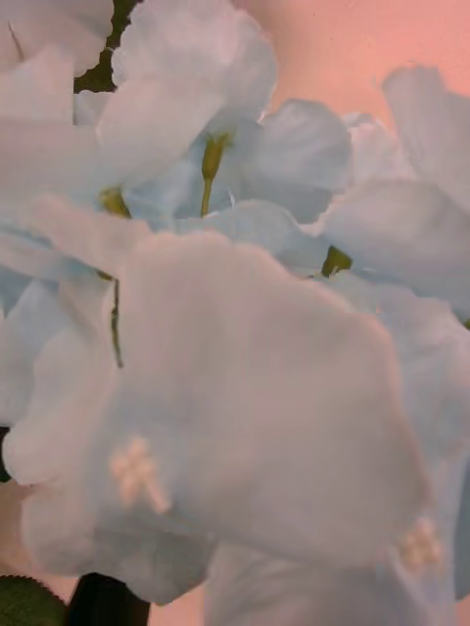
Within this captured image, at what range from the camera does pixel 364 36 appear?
127 millimetres

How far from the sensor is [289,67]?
13.3 cm

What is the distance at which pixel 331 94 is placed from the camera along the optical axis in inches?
5.11

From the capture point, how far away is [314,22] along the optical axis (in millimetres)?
130

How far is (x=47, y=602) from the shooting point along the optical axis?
165 millimetres
